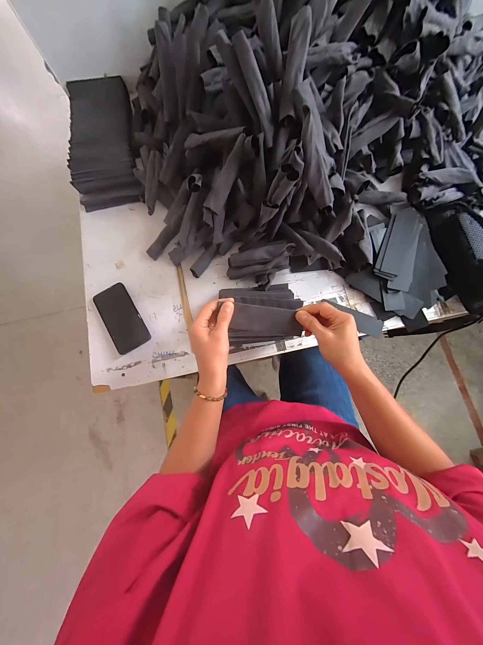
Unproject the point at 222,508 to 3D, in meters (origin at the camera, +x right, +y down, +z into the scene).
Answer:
(-0.019, 0.193, 0.233)

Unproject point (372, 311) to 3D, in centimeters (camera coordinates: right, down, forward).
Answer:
(31.2, -2.6, 53.4)

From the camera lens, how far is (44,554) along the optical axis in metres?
1.198

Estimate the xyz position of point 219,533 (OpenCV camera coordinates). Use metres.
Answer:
(-0.020, 0.198, 0.211)

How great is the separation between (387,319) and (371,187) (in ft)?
1.176

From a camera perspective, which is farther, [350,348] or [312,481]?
[350,348]

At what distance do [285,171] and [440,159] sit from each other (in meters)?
0.504

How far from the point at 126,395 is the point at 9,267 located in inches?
52.46

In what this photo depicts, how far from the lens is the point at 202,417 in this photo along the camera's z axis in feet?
1.148

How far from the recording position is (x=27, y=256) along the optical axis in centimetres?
163.5

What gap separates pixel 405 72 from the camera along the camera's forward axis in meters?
0.447

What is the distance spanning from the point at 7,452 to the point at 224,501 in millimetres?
1718

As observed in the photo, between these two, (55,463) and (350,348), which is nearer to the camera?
(350,348)

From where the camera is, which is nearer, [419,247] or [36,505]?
[419,247]

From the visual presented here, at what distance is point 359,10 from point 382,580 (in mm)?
766

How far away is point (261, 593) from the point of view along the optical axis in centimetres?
16.5

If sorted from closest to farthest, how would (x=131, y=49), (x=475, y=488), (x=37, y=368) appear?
(x=475, y=488) → (x=131, y=49) → (x=37, y=368)

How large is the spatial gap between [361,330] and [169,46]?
0.736 m

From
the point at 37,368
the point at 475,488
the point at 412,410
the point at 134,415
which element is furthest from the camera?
the point at 37,368

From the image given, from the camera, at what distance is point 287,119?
400 millimetres

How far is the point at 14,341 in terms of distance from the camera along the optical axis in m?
1.547

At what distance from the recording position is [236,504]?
232 mm

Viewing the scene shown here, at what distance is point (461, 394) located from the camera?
123.4cm
